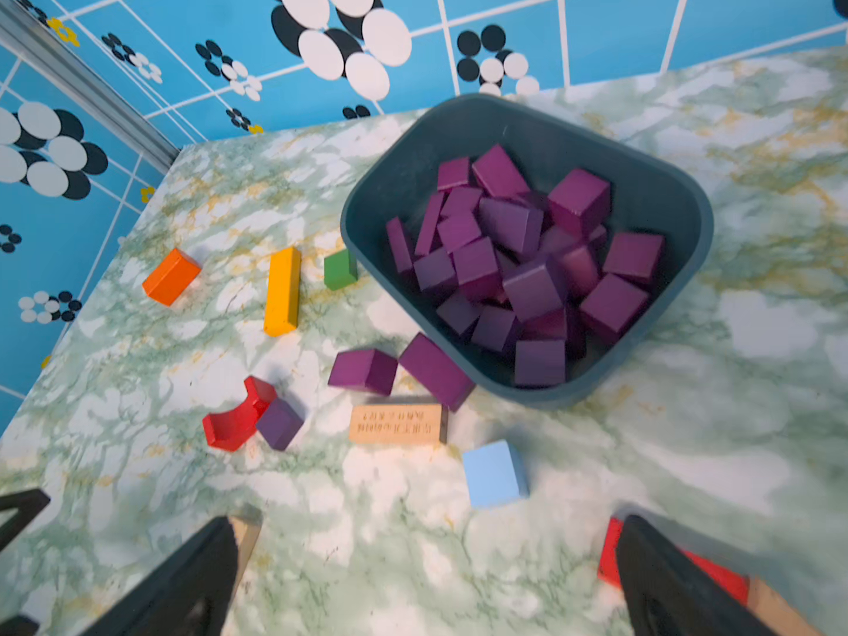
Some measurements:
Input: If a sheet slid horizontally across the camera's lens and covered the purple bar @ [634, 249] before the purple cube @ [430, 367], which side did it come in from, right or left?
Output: right
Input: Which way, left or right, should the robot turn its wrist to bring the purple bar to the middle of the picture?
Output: right
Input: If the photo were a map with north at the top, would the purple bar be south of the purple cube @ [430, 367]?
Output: no
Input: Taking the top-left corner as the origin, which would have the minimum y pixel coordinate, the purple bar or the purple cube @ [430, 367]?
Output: the purple bar
